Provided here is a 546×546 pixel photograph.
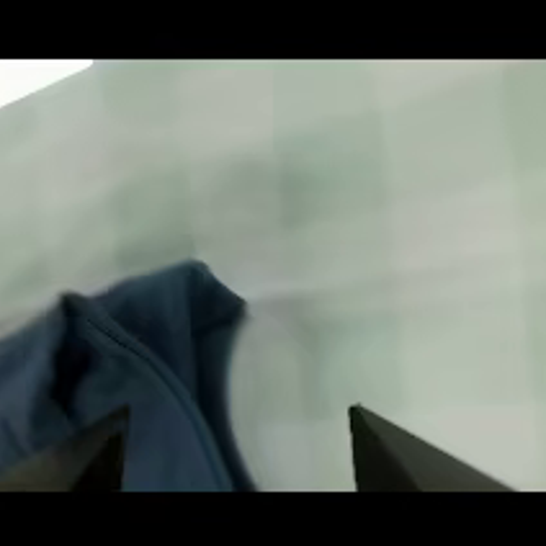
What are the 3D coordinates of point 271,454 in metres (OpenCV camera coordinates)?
(0.000, 0.071, 0.227)

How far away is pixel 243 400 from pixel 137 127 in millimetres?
125

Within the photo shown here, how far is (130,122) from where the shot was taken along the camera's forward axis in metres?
0.258

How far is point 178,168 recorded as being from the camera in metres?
0.244

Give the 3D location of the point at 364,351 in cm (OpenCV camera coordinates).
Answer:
(3.3, 2.8, 21.4)

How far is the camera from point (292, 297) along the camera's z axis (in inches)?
8.85

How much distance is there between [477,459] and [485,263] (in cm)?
6.5

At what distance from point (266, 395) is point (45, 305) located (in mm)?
118

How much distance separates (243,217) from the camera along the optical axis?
0.233 meters

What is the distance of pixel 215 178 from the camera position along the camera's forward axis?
238mm

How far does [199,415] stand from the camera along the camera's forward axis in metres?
0.233

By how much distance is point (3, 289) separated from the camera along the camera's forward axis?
0.280m

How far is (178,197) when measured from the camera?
24.4 centimetres

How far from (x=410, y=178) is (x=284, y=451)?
11.1 centimetres

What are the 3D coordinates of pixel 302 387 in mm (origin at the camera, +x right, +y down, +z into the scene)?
(11, 43, 223)

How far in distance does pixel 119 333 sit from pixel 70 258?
47 mm

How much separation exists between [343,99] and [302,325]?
0.084 metres

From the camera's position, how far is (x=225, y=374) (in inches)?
9.20
